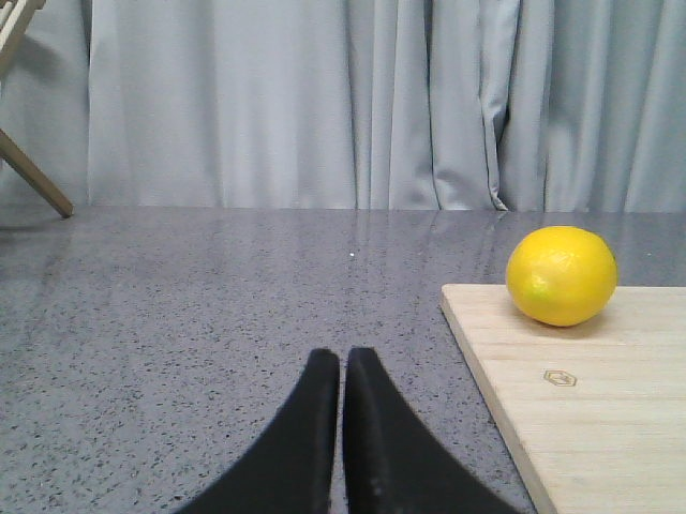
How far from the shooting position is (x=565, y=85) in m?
0.718

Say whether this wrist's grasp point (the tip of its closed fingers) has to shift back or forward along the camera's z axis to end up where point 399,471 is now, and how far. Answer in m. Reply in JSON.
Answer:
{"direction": "back", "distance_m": 0.046}

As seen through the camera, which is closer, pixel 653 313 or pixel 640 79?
pixel 653 313

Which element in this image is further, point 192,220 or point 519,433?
point 192,220

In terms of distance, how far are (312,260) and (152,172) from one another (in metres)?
0.317

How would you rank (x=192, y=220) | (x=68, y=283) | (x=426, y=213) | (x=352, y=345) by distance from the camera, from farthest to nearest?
(x=426, y=213), (x=192, y=220), (x=68, y=283), (x=352, y=345)

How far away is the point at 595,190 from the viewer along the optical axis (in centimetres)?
75.3

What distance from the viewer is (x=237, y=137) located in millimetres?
723

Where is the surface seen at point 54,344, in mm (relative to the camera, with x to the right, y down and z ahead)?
(-197, 74, 362)

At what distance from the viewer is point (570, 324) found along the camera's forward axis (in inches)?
13.51

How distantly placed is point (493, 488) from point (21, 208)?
0.706 m

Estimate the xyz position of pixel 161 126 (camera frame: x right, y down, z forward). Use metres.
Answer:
(-0.242, -0.144, 0.705)

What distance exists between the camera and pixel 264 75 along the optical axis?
0.699m

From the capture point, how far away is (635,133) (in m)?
0.734

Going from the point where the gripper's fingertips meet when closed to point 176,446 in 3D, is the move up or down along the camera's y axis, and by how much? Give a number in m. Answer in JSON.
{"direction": "down", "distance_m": 0.072}

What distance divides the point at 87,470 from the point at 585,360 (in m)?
0.274

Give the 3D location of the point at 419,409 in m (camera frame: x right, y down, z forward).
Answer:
(0.042, 0.097, 0.296)

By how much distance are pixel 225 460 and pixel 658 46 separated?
72.6cm

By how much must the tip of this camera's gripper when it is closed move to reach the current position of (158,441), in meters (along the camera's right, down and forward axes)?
(-0.093, 0.071, 0.152)

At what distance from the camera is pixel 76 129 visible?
707 mm

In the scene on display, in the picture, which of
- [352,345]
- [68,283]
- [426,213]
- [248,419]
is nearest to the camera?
[248,419]

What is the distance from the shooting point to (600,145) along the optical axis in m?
0.733

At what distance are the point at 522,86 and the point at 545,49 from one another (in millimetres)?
49

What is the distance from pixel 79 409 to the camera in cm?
29.2

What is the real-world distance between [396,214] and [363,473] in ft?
2.107

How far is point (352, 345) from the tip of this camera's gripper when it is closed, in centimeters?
25.3

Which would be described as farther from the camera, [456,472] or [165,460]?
[165,460]
